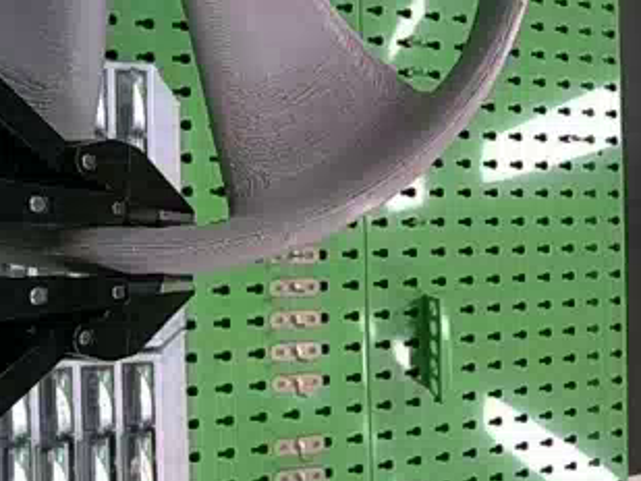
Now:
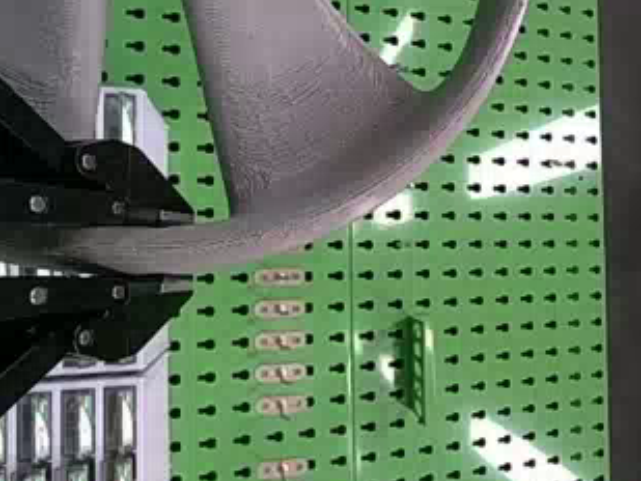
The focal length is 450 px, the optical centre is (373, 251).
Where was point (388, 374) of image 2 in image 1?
[404, 353]
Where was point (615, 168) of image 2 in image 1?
[634, 144]
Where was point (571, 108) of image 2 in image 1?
[590, 81]
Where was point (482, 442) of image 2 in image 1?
[498, 421]
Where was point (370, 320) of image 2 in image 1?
[385, 298]
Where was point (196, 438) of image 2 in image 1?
[213, 415]
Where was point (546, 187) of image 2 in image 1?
[564, 163]
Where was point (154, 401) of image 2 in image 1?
[172, 378]
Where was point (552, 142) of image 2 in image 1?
[571, 116]
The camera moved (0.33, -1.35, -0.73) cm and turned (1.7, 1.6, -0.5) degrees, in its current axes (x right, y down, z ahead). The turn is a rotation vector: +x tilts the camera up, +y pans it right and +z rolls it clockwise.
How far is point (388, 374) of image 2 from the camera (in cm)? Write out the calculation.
In image 1: (404, 353)
Lens distortion: small
With the camera's turn undone = (404, 353) rotated by (-1.7, -1.6, 0.5) degrees = (391, 367)
Parallax in y = 367 − 374 = -7 px, too small to triangulate
Depth ≈ 72.7 cm
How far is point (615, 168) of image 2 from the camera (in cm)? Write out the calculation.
In image 1: (634, 144)
Lens distortion: small
With the camera's turn undone = (634, 144) rotated by (-1.7, -1.6, 0.5) degrees = (617, 162)
Parallax in y = 162 − 168 = -6 px, too small to triangulate
Depth ≈ 91.9 cm
